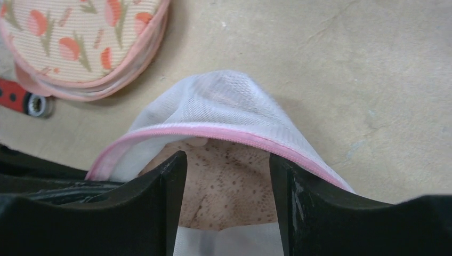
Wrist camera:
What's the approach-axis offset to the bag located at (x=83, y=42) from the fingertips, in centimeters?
13.8
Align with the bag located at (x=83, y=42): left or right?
left
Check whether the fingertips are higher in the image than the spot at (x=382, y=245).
yes
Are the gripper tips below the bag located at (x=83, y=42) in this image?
yes
